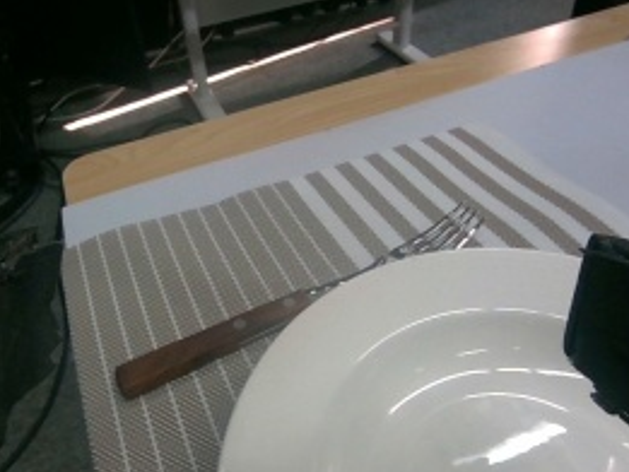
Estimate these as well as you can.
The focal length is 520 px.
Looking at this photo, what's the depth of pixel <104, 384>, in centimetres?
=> 23.4
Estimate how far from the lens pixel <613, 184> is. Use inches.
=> 13.1
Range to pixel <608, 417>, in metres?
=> 0.212
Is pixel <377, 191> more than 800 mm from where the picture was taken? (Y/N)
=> N
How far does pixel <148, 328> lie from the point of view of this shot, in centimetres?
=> 25.5
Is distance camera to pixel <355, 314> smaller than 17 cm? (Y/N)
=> N
